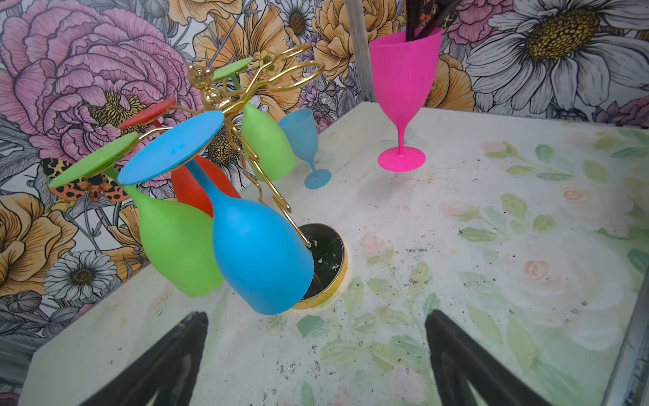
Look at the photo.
1. What's the z-distance of point <283, 393> from the camera? Reply in plain English.
0.300 m, roughly.
2. What's the z-distance of point <196, 290> from the camera? Reply in plain English.
0.269 m, roughly.
3. What's the z-distance of point <125, 356> from the camera? Reply in plain English.
0.419 m, roughly.
4. What's the z-distance of point <156, 282> from the camera? Reply in plain English.
0.536 m, roughly.
5. What's the z-distance of point <573, 382> from the camera? Reply in plain English.
0.227 m, roughly.
6. What's the z-distance of point <91, 42> from the camera? Reply in plain English.
0.445 m, roughly.
7. What is the depth value of point <93, 356>? Reply in plain English.
Somewhere near 0.444 m.
